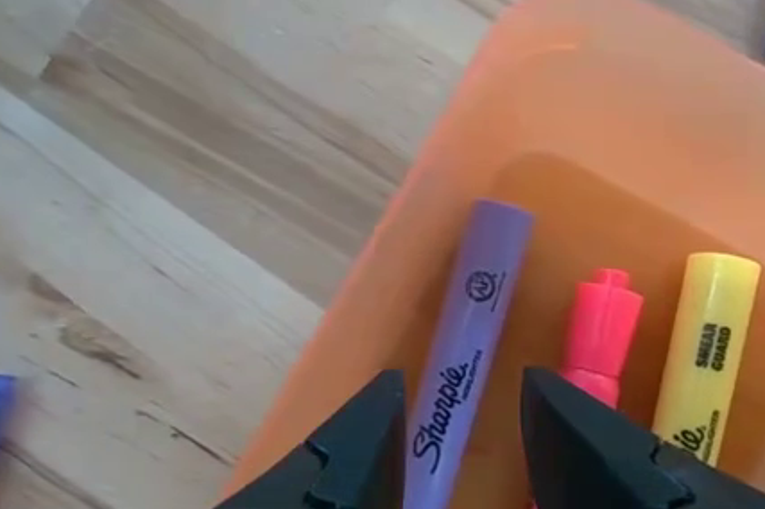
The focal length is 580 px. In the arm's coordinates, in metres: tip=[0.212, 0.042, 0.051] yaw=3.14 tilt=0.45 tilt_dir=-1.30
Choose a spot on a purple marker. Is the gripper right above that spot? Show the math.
Purple marker: pixel (455, 371)
Going straight down, the gripper lands at: (477, 371)
Offset right in the image ≈ -0.006 m
Offset up in the image ≈ 0.000 m
Image right, in the arm's axes = (cos(yaw), sin(yaw)) = (cos(3.14), sin(3.14)) = (-1.000, 0.002)
Image up, in the arm's axes = (-sin(yaw), cos(yaw)) = (-0.002, -1.000)
Move = offset right × image right + offset up × image up = -0.006 × (-1.000, 0.002) + 0.000 × (-0.002, -1.000) = (0.006, 0.000) m
New position = tip + move = (0.212, 0.042) + (0.006, 0.000) = (0.218, 0.042) m
Length of the move = √(0.006² + 0.000²) = 0.006 m
Lined up (within 0.02 m)? 0.006 < 0.02, so yes
